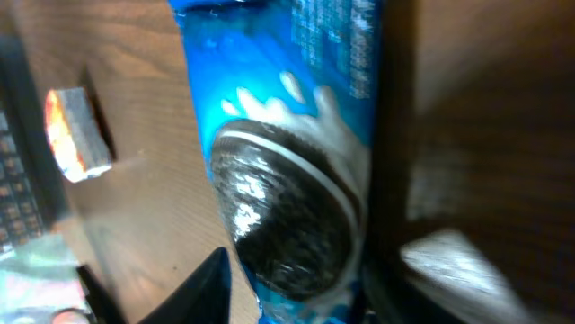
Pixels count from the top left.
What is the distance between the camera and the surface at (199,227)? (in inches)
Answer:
6.8
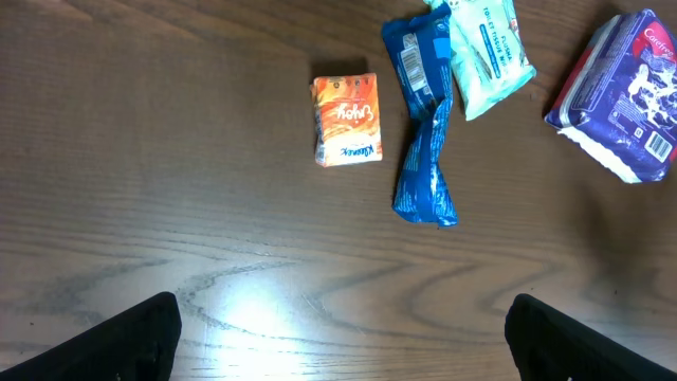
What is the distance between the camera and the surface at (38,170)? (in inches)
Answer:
10.1
